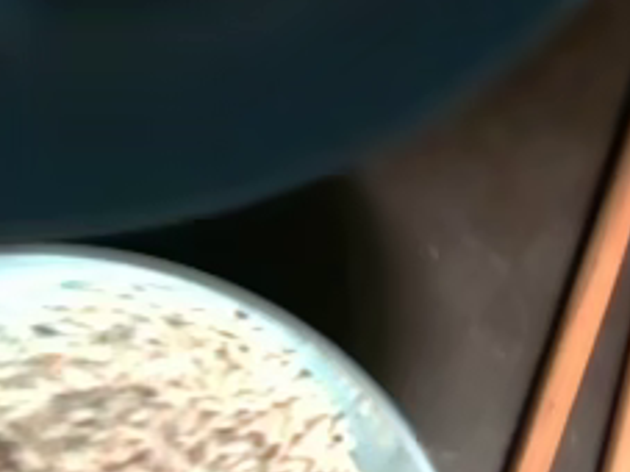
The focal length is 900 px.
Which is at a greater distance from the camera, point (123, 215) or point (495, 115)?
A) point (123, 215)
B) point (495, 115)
B
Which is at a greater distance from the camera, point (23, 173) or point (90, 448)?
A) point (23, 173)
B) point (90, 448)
B
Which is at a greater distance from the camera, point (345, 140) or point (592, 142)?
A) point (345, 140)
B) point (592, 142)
B
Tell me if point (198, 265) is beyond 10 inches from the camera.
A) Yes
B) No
B
